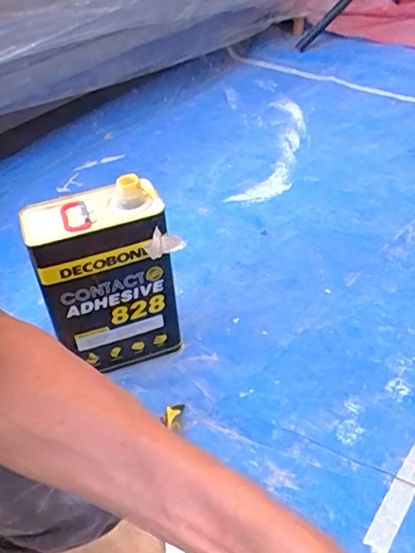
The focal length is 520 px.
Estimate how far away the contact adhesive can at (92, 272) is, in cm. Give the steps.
Endpoints: (83, 191), (138, 363)
Real span ≈ 23.7 cm
Span in pixels = √((138 − 83)² + (363 − 191)²) = 181 px
Distance = focal length × real span ÷ span in pixels = 520 × 23.7 ÷ 181 = 68.1 cm
